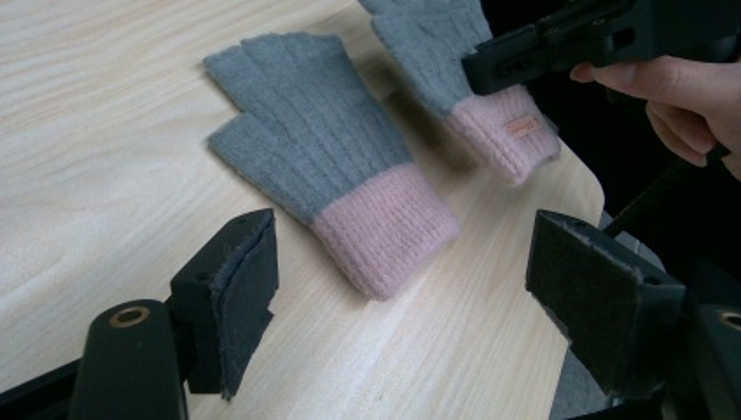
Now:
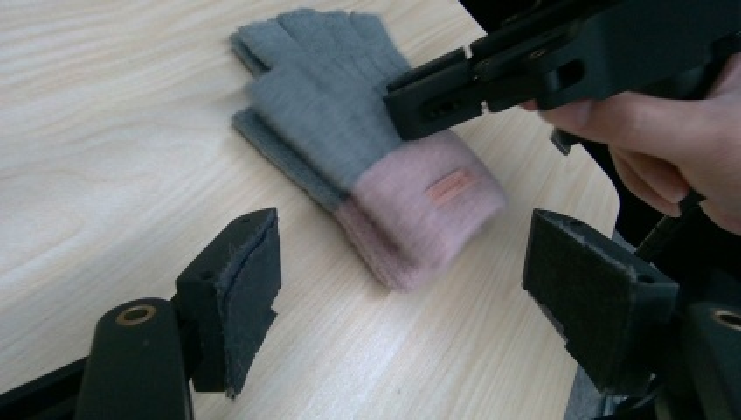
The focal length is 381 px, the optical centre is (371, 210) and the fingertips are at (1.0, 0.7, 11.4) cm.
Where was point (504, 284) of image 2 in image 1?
[486, 285]
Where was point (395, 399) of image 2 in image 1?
[377, 405]
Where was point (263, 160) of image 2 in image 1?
[238, 179]
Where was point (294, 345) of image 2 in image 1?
[274, 358]
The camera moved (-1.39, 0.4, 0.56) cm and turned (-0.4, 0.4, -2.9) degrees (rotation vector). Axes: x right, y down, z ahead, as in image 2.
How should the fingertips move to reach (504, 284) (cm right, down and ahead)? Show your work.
Match in image 1: (486, 285)
Lens distortion: small
With the camera's turn undone = (486, 285) rotated by (0.4, -0.4, 2.9) degrees = (479, 288)
Disparity in x = 479 - 504 = -25 px
Pixels from centre = 479 - 371 = 108 px
Depth = (focal length × move right - pixels from centre × move ahead) / disparity = (381 × (-1.39) - 108 × 0.56) / (-25) = (-529.59 - 60.48) / (-25) = -590.07 / (-25) = 23.6 cm
Right of the camera = (x - centre x) × depth / focal length = (504 - 371) × 23.6 / 381 = 8.2 cm
Down from the camera = (y - centre y) × depth / focal length = (284 - 210) × 23.6 / 381 = 4.6 cm
Offset = (right, down, depth) - fingertips = (8.2, 4.6, 23.6) - (1.0, 0.7, 11.4) = (7.2, 3.9, 12.2) cm
Between the fingers? no
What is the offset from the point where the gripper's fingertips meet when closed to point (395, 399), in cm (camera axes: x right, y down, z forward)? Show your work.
Match in image 1: (377, 405)
Lens distortion: small
With the camera's turn undone = (377, 405) rotated by (0.4, -0.4, 2.9) degrees = (365, 402)
Disparity in x = 365 - 395 = -30 px
Pixels from centre = 365 - 371 = -6 px
Depth = (focal length × move right - pixels from centre × move ahead) / disparity = (381 × (-1.39) - (-6) × 0.56) / (-30) = (-529.59 - (-3.36)) / (-30) = -526.23 / (-30) = 17.5 cm
Right of the camera = (x - centre x) × depth / focal length = (395 - 371) × 17.5 / 381 = 1.1 cm
Down from the camera = (y - centre y) × depth / focal length = (399 - 210) × 17.5 / 381 = 8.7 cm
Offset = (right, down, depth) - fingertips = (1.1, 8.7, 17.5) - (1.0, 0.7, 11.4) = (0.1, 8.0, 6.1) cm
Between the fingers? no
